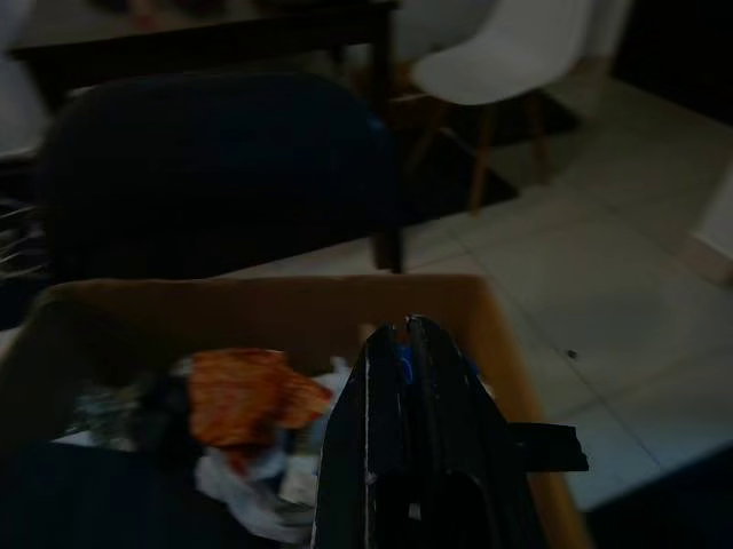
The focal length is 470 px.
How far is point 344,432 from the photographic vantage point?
0.240 ft

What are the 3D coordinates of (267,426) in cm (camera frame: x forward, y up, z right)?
(39.9, -13.4, -8.4)

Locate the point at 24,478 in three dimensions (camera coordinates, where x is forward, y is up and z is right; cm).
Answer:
(38.6, -17.2, -27.9)

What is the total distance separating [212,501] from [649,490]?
83.0 cm

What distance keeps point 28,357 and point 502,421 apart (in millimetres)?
508

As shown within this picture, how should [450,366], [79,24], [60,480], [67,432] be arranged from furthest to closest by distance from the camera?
[79,24], [67,432], [60,480], [450,366]

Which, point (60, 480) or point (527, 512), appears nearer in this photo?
point (527, 512)

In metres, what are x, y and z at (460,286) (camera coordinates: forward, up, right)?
(0.490, -0.019, 0.099)

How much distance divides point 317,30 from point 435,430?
95.2cm

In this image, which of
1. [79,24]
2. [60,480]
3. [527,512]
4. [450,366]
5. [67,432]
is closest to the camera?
[527,512]

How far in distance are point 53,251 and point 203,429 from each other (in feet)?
0.994

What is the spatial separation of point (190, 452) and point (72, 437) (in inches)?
4.08

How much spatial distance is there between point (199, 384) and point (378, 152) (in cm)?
31.5

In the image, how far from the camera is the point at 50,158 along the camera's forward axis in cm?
51.6

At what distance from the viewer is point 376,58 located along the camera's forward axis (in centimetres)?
97.2

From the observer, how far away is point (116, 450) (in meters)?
0.422

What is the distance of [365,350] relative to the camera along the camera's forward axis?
90 millimetres

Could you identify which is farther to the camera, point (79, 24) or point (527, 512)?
point (79, 24)

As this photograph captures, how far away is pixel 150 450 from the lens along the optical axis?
408 mm

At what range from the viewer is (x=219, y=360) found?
0.456 meters

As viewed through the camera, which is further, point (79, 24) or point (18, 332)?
point (79, 24)

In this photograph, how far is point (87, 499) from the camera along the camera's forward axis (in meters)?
0.393

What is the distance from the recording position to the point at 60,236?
536 millimetres
